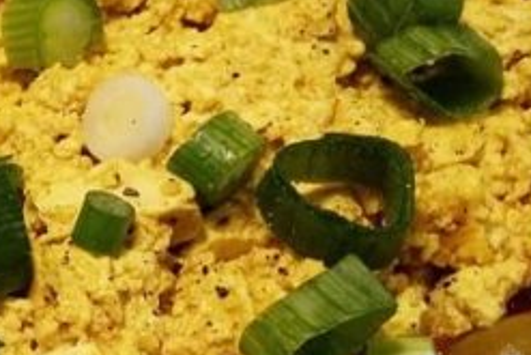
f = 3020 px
straight-line distance the green onion ring near (345, 171) to the chopped green onion near (317, 325) ... 2.5 cm.
sensor-to-green onion ring near (345, 171) distance ... 36.1 cm.
the chopped green onion near (317, 325) depth estimate ... 34.2 cm.
depth of the spot at (342, 338) ... 34.3 cm.
